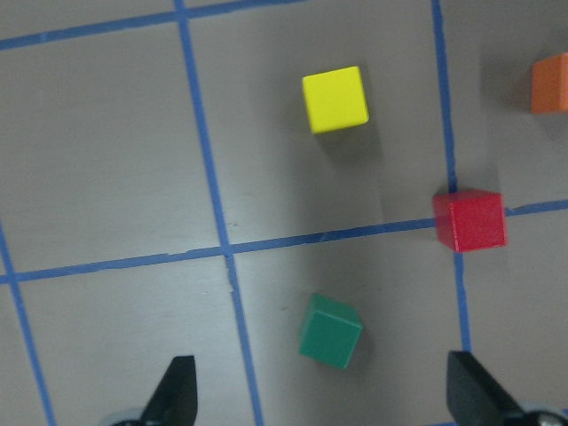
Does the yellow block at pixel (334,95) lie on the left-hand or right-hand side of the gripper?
right
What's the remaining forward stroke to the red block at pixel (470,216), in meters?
0.223
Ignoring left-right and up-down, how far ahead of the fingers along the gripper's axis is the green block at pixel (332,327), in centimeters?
22.7
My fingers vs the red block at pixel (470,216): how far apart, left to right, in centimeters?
15.5 right
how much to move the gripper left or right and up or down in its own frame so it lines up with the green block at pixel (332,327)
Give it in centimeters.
3.0 right, 7.7 down
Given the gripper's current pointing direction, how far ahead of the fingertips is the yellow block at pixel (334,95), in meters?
0.219
